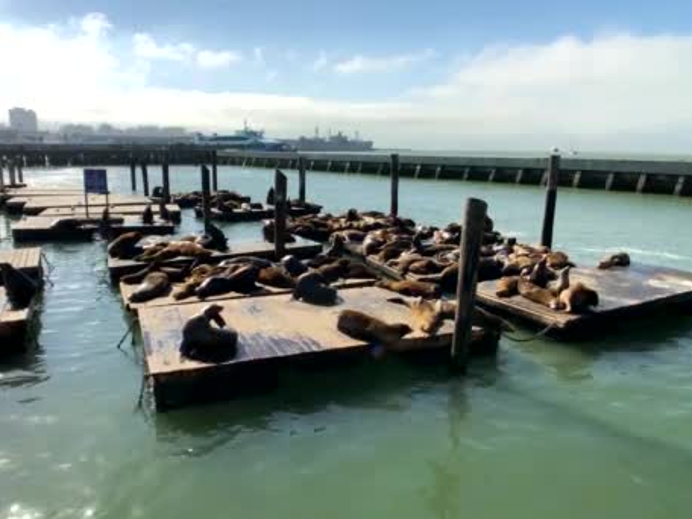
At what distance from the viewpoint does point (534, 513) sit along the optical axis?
404cm

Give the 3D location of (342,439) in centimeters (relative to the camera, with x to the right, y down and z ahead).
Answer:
(-3, 150, 486)

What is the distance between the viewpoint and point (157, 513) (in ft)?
12.9

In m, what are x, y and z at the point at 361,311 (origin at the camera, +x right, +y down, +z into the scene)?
(0.18, 0.60, 6.63)

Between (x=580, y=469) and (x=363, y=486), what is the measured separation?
169cm

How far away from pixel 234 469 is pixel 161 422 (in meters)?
0.99

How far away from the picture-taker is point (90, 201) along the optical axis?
2023cm

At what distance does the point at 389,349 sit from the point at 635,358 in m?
3.00

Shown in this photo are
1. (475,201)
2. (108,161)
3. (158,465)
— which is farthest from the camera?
(108,161)

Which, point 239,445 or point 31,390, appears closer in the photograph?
point 239,445

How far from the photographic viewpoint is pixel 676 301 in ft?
27.0

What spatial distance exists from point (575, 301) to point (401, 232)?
654cm

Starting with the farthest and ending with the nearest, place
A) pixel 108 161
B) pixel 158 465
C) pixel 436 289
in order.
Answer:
pixel 108 161
pixel 436 289
pixel 158 465

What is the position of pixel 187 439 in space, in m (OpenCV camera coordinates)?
(-1.31, 1.49, 4.80)

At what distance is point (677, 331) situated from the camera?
7.73 meters

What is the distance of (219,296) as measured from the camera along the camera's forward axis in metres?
7.52

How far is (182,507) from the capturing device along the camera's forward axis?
3.98 metres

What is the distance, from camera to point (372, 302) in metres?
7.40

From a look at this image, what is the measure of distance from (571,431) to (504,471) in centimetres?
93

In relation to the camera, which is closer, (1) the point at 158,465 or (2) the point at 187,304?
(1) the point at 158,465

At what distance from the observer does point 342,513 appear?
3998mm

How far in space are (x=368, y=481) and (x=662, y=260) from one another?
1157 centimetres

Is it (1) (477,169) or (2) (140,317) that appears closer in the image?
(2) (140,317)
